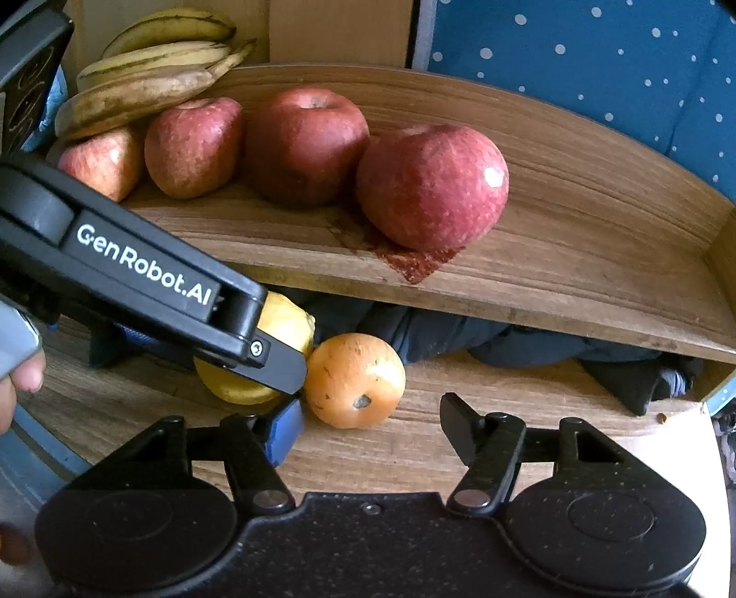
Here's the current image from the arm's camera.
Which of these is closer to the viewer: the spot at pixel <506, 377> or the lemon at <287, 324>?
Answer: The lemon at <287, 324>
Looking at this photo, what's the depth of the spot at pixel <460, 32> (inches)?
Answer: About 5.6 inches
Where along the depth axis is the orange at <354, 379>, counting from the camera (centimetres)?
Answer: About 14.4 centimetres
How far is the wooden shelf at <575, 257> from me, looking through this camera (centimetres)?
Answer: About 16.9 centimetres
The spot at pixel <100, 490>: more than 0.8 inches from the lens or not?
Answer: Yes
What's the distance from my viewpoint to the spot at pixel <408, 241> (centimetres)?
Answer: About 14.7 centimetres
